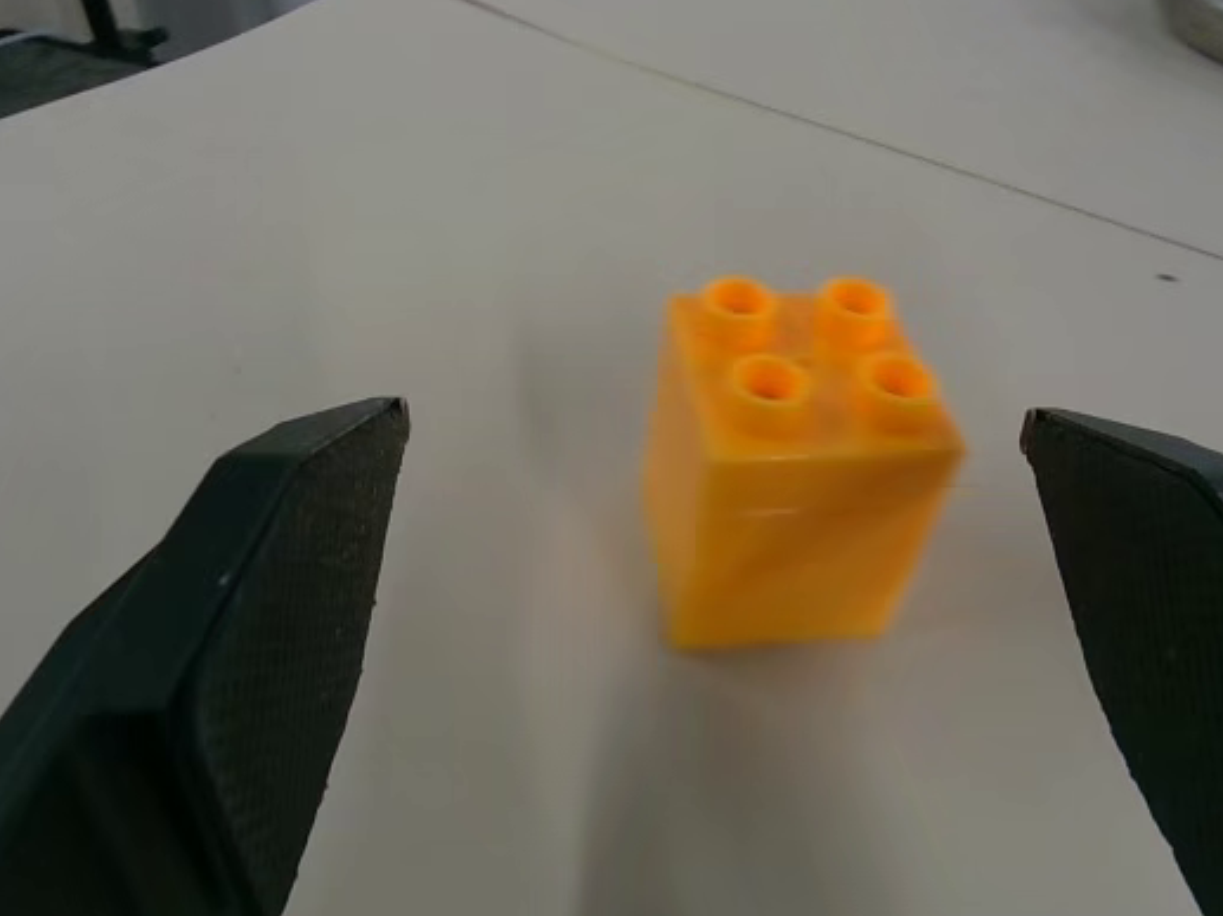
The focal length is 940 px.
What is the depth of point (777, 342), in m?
0.133
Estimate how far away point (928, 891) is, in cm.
10.6
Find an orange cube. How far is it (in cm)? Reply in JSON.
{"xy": [803, 439], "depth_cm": 11.8}
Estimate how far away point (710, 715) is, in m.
0.122
